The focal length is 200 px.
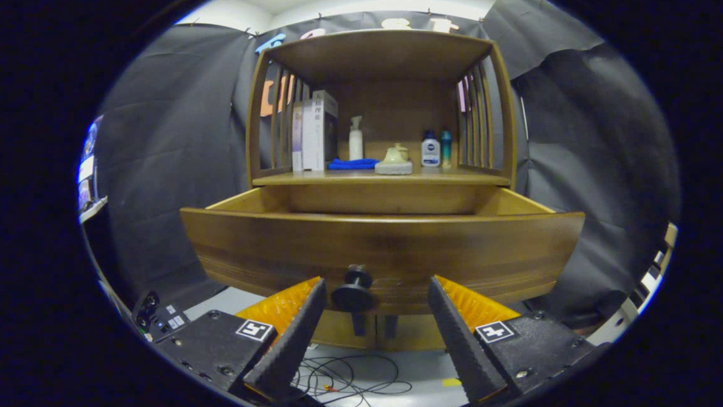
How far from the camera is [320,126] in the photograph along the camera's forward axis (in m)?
0.521

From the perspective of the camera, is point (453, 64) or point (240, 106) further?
point (240, 106)

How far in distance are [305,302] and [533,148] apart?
112.7 cm

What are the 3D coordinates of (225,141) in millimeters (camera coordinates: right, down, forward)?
(-854, -425, 984)

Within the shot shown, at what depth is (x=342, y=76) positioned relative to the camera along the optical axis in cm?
55.2

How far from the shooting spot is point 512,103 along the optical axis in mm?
261

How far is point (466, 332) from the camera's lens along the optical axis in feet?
0.211

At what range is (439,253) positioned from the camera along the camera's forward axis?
5.63 inches

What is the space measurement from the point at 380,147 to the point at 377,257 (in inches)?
23.21

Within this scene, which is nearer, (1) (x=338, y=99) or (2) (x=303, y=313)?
(2) (x=303, y=313)

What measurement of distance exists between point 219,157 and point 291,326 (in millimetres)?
1262

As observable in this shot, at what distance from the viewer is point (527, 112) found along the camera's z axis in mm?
681

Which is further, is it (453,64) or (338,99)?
(338,99)

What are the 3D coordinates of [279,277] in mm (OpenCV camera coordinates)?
(-82, 82, 174)

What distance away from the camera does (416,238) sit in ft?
0.465

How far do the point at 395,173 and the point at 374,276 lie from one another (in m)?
0.266

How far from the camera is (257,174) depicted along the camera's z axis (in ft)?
1.353
